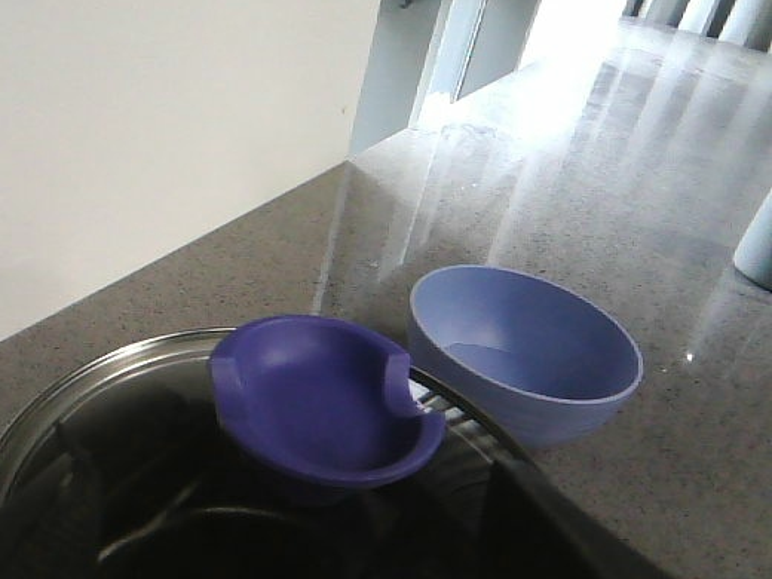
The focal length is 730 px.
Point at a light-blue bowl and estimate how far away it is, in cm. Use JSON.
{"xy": [529, 351], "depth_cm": 53.6}
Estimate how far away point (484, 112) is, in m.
1.090
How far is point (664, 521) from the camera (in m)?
0.440
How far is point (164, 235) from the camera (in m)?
0.575
